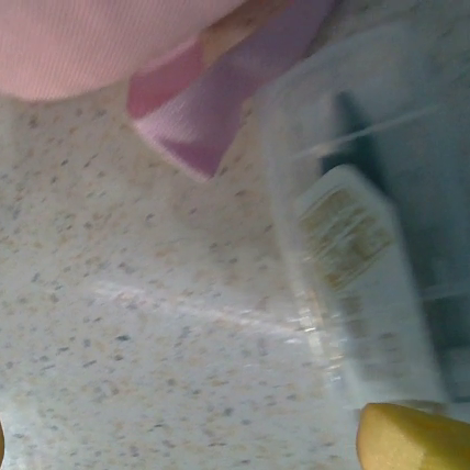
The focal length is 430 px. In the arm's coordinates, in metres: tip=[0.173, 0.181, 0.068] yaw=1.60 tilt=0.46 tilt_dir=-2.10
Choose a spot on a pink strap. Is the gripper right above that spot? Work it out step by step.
Pink strap: pixel (206, 108)
Spot straight below the gripper: (247, 332)
Error right in the image ≈ -0.009 m
Error up in the image ≈ 0.071 m
Image right, in the arm's axes = (cos(yaw), sin(yaw)) = (cos(1.60), sin(1.60)) = (-0.029, 1.000)
Image up, in the arm's axes = (-sin(yaw), cos(yaw)) = (-1.000, -0.029)
Move = error right × image right + error up × image up = -0.009 × (-0.029, 1.000) + 0.071 × (-1.000, -0.029) = (-0.071, -0.011) m
Target = tip + move = (0.173, 0.181) + (-0.071, -0.011) = (0.102, 0.170) m
Distance to move = √((-0.071)² + (-0.011)²) = 0.072 m
Lined up (within 0.02 m)? 0.072 ≥ 0.02, so no
